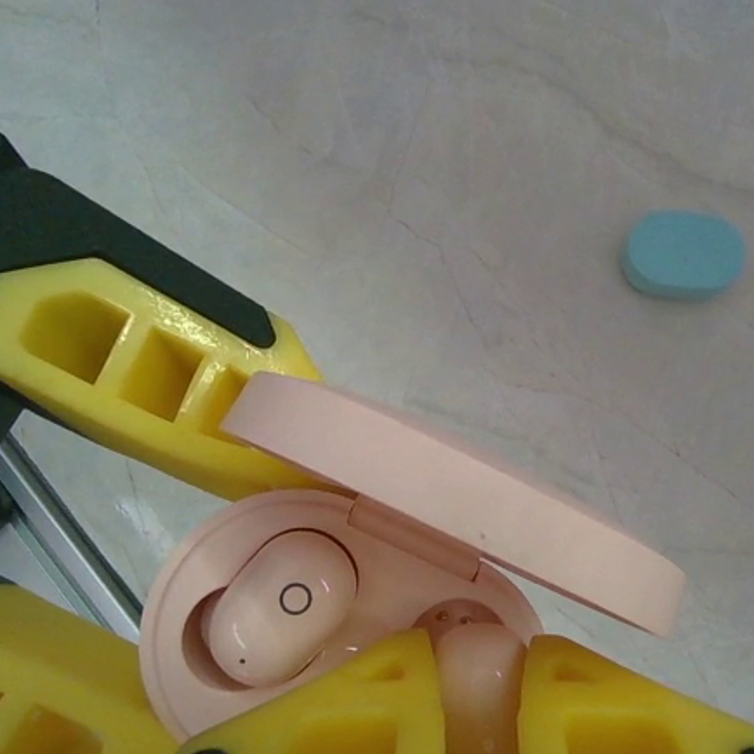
If you stretched a string from the oval pink plastic case at (x=429, y=516) straight to the pink earbud at (x=263, y=629), how long would it be?
Answer: Measured in 3D, the distance from the oval pink plastic case at (x=429, y=516) to the pink earbud at (x=263, y=629) is 36 millimetres.
Grasp planning: width of the pink earbud at (x=263, y=629)?
Answer: In reality, the pink earbud at (x=263, y=629) is 14 millimetres wide.
Report the depth value at the pink earbud at (x=263, y=629).
Answer: The estimated depth of the pink earbud at (x=263, y=629) from the camera is 86 millimetres.
How far into the scene is the oval pink plastic case, counting from the camera?
Answer: Along the camera's viewing axis, the oval pink plastic case is 64 millimetres out.
From end to end, how long is the pink earbud at (x=263, y=629)?
Answer: Lengthwise, the pink earbud at (x=263, y=629) comes in at around 21 millimetres.
